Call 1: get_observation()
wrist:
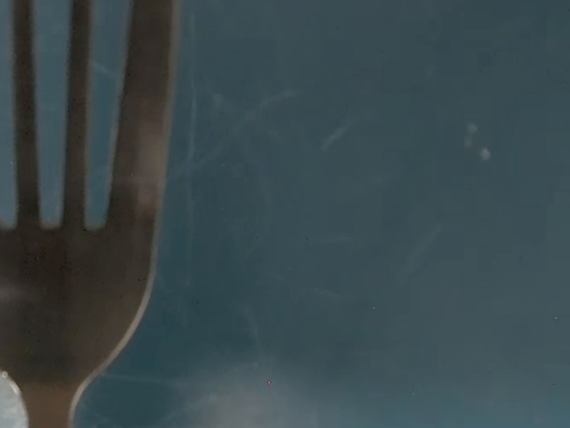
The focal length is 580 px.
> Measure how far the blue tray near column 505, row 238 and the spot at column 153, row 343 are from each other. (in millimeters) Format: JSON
{"value_mm": 60}
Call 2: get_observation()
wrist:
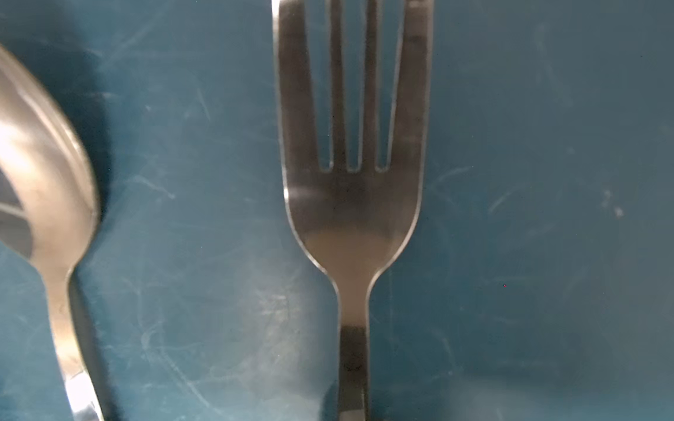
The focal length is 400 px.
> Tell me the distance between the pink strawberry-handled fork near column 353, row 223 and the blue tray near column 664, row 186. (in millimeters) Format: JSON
{"value_mm": 60}
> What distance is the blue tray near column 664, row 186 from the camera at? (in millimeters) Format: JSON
{"value_mm": 73}
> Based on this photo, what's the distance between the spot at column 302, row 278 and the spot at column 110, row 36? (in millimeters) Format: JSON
{"value_mm": 59}
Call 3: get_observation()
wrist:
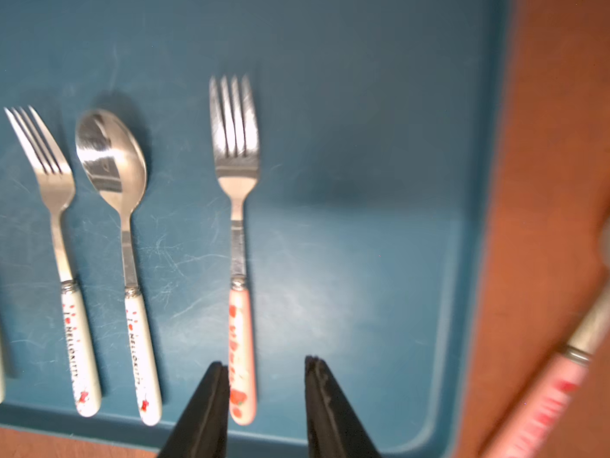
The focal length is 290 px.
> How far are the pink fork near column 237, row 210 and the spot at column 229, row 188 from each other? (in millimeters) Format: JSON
{"value_mm": 12}
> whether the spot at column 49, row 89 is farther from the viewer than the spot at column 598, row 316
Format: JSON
{"value": false}
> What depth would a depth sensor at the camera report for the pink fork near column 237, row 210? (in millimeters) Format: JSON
{"value_mm": 157}
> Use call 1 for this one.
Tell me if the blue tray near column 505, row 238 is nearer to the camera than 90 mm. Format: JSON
{"value": false}
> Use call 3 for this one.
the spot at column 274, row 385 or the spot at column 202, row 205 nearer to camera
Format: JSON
{"value": "spot at column 202, row 205"}
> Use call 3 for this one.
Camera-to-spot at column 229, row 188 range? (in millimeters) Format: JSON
{"value_mm": 153}
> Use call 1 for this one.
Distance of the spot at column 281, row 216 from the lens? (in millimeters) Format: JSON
{"value_mm": 108}
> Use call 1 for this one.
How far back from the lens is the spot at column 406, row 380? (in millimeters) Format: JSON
{"value_mm": 119}
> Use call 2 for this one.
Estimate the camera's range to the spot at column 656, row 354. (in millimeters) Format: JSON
{"value_mm": 82}
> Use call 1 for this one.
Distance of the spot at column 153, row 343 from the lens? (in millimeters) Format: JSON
{"value_mm": 108}
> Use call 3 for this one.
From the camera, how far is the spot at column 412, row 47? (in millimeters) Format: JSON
{"value_mm": 143}
